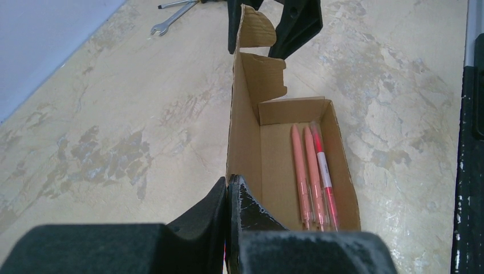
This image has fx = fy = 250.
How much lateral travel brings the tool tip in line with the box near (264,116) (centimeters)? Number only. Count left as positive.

-3.5

